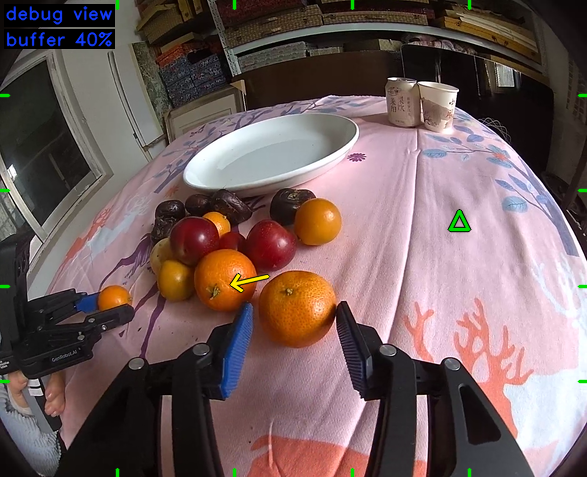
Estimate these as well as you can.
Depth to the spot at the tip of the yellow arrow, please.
141 millimeters
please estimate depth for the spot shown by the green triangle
164 millimeters
